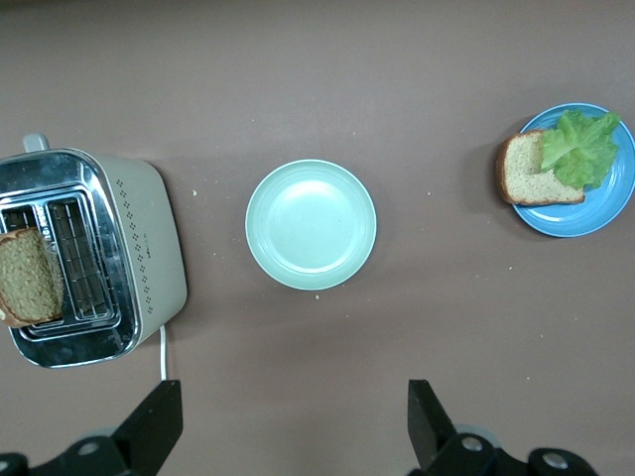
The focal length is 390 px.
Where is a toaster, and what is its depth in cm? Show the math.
Pixel: (100, 210)
Opposite edges: (83, 152), (103, 360)
Size in pixels = sqrt((103 - 83)^2 + (360 - 152)^2) = 209 px
True size ≈ 23.9 cm
Distance = focal length * true size / size in pixels = 390 * 23.9 / 209 = 44.6 cm
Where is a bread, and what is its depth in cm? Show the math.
Pixel: (523, 185)
Opposite edges: (537, 130), (541, 204)
Size in pixels = sqrt((541 - 537)^2 + (204 - 130)^2) = 74 px
True size ≈ 10.8 cm
Distance = focal length * true size / size in pixels = 390 * 10.8 / 74 = 56.9 cm
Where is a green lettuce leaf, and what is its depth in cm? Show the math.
Pixel: (578, 149)
Opposite edges: (577, 188), (582, 113)
Size in pixels = sqrt((582 - 577)^2 + (188 - 113)^2) = 75 px
True size ≈ 10.8 cm
Distance = focal length * true size / size in pixels = 390 * 10.8 / 75 = 56.2 cm
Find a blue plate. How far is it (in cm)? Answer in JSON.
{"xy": [557, 220], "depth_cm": 59.5}
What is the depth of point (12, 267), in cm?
40.6
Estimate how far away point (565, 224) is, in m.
0.59
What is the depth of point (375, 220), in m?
0.58
